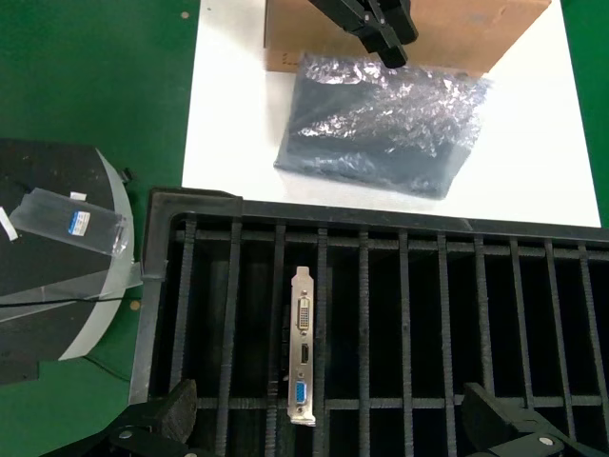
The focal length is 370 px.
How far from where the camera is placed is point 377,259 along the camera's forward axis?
382mm

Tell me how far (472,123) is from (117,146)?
3.570ft

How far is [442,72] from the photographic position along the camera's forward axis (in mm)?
486

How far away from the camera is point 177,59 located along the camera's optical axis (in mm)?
1278

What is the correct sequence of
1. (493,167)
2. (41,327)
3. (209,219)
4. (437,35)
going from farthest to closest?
(41,327), (493,167), (437,35), (209,219)

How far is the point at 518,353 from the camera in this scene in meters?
0.349

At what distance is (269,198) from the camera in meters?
0.476

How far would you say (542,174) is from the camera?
546 millimetres

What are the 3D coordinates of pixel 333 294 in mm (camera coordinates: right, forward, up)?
(31, 437, -74)

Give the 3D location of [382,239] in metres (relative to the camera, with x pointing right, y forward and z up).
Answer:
(0.072, 0.356, -0.008)

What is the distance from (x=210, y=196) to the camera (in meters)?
0.313

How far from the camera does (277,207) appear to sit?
0.328 meters

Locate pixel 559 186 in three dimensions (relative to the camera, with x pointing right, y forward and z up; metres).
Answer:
(0.375, 0.546, 0.066)

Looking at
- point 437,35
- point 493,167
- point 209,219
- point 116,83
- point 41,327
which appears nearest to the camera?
point 209,219

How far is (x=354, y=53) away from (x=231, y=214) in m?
0.299

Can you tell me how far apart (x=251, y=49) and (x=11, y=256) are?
0.727 m

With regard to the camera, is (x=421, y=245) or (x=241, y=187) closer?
(x=421, y=245)

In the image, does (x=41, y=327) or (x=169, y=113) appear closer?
(x=41, y=327)

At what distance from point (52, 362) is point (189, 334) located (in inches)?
37.76

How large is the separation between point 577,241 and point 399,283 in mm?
189

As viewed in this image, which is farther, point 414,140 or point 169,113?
point 169,113

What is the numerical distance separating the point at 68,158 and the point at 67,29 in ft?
2.125

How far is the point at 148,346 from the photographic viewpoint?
0.924ft
